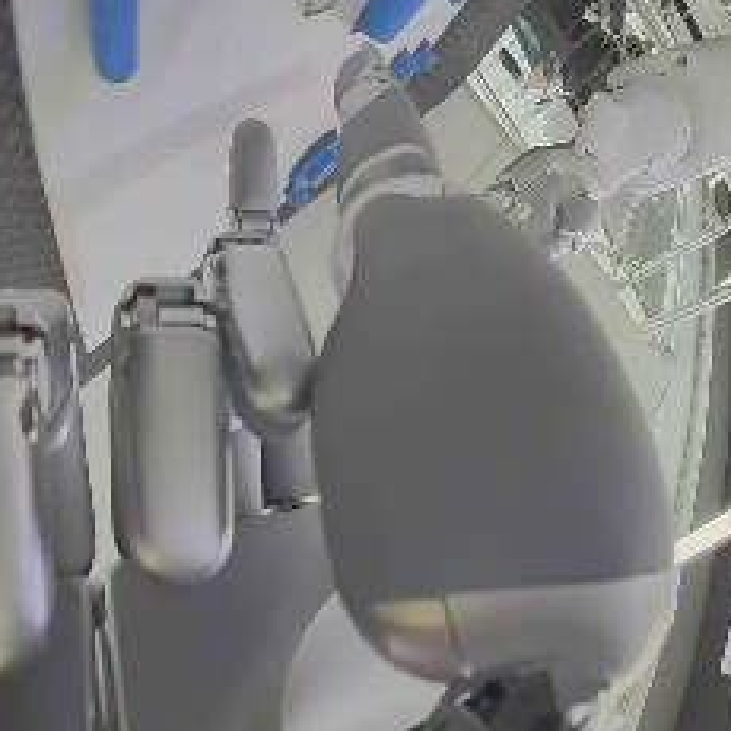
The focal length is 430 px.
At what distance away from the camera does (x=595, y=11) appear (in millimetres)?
1353

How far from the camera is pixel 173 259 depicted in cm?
29.7

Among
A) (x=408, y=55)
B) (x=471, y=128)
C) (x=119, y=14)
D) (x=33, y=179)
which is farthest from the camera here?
(x=471, y=128)

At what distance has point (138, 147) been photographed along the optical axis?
16.2 cm

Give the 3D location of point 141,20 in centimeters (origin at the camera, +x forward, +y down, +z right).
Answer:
(10.5, -8.6, -7.2)

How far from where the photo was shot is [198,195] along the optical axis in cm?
24.6

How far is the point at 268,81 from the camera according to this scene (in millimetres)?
198

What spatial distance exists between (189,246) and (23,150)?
19.1 centimetres

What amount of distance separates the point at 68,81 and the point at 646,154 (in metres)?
0.467

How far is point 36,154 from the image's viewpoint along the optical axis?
118 millimetres

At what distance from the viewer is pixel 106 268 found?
23.5 centimetres

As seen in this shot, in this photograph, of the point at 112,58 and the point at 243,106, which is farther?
the point at 243,106

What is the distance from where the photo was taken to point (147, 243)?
248mm

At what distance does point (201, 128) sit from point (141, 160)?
0.035 metres

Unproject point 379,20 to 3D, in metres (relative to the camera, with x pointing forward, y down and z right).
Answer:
(0.176, -0.130, 0.009)

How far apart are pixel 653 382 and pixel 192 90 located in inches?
56.64

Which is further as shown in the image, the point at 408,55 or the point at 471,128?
the point at 471,128

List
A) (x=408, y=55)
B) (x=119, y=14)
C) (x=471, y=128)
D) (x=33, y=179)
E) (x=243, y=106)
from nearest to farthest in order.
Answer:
1. (x=119, y=14)
2. (x=33, y=179)
3. (x=243, y=106)
4. (x=408, y=55)
5. (x=471, y=128)

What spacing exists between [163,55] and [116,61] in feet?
0.131

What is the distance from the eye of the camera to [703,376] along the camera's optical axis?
177.5cm

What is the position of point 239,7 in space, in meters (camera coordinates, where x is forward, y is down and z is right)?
(0.134, -0.108, -0.048)

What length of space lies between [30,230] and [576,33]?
6.645ft
